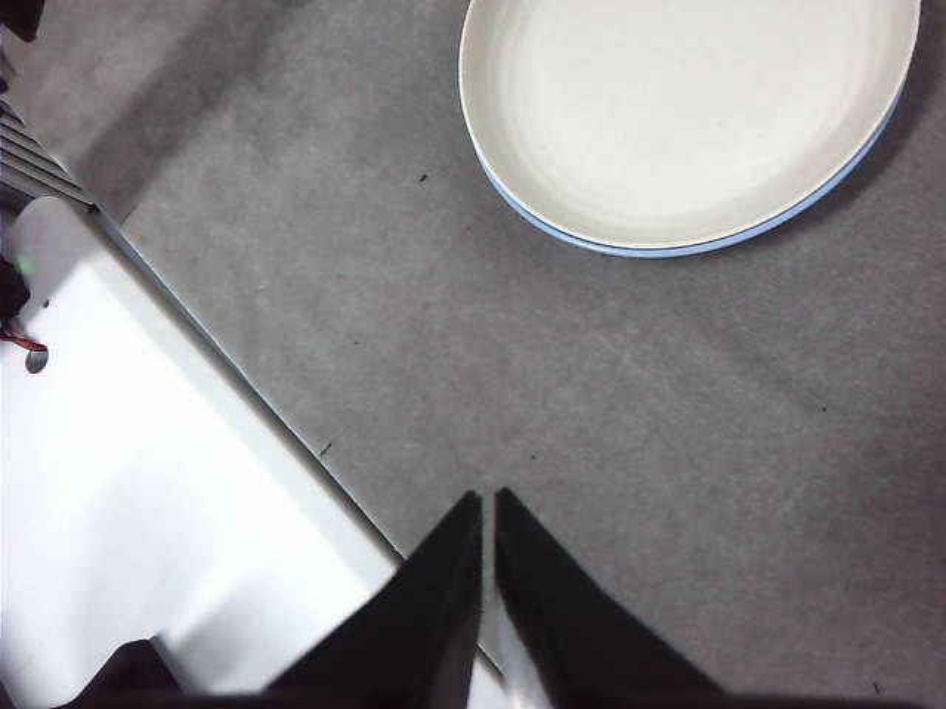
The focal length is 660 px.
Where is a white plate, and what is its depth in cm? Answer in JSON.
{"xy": [680, 104], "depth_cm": 32.3}
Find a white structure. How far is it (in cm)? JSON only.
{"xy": [133, 486], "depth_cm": 38.6}
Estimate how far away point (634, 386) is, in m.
0.310
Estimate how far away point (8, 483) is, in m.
0.419
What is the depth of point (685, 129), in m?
0.320
